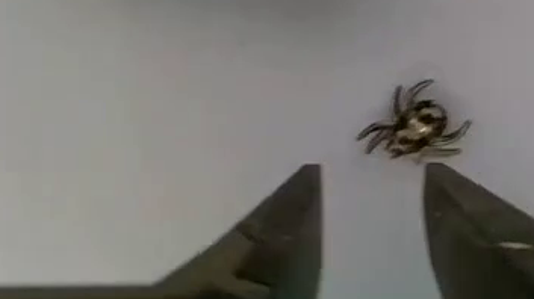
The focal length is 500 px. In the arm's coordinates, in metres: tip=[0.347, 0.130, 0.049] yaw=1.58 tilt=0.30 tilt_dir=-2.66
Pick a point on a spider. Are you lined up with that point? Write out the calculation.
Spider: pixel (413, 124)
Spot straight below the gripper: (385, 147)
Error right in the picture ≈ 0.008 m
Error up in the picture ≈ 0.008 m
Picture right, in the arm's axes = (cos(yaw), sin(yaw)) = (cos(1.58), sin(1.58)) = (-0.009, 1.000)
Picture up, in the arm's axes = (-sin(yaw), cos(yaw)) = (-1.000, -0.009)
Move = error right × picture right + error up × picture up = 0.008 × (-0.009, 1.000) + 0.008 × (-1.000, -0.009) = (-0.008, 0.008) m
Goal = tip + move = (0.347, 0.130) + (-0.008, 0.008) = (0.339, 0.138) m
Distance to move = √((-0.008)² + 0.008²) = 0.011 m
Lined up (within 0.02 m)? 0.011 < 0.02, so yes
